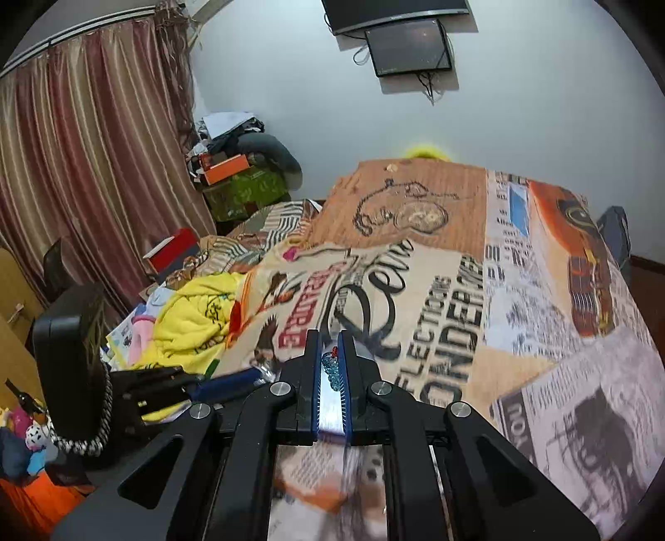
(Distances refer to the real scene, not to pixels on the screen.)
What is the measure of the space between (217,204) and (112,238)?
31.59 inches

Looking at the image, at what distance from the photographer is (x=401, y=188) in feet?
2.068

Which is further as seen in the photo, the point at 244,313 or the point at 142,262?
the point at 142,262

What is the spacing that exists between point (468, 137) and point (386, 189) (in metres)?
0.856

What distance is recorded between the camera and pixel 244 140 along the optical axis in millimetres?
1415

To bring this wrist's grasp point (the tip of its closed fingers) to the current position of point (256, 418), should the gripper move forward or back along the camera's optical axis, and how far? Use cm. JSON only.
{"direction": "back", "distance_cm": 6.5}

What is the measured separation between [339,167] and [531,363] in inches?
62.16

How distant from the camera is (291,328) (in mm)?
317

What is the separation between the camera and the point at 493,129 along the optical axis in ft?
3.029

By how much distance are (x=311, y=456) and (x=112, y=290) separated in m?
1.823

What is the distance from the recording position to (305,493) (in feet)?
0.519

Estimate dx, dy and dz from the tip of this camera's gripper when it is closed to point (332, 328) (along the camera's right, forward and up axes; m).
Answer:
(0.009, 0.166, -0.025)

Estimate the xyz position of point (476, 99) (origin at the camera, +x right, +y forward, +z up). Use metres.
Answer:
(0.750, 0.874, 0.866)

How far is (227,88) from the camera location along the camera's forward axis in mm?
1497

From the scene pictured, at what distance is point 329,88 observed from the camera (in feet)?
4.000

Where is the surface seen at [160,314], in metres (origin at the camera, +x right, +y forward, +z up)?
(-0.392, 0.520, -0.093)

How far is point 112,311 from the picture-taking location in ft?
4.379

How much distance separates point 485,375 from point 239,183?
1.598 m

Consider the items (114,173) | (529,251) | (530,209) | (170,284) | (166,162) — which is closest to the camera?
(529,251)

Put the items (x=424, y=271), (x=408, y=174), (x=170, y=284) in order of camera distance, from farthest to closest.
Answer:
(x=170, y=284) > (x=408, y=174) > (x=424, y=271)

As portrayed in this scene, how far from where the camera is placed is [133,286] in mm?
1403

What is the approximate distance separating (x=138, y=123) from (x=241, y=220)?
1146 mm

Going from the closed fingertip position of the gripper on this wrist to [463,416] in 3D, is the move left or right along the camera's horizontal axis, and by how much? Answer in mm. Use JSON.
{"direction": "right", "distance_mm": 41}

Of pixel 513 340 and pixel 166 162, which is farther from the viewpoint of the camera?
pixel 166 162

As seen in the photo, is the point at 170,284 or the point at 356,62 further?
the point at 356,62

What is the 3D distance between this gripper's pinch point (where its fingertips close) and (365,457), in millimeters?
138

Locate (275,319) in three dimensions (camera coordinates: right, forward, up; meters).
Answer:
(-0.068, 0.352, -0.062)
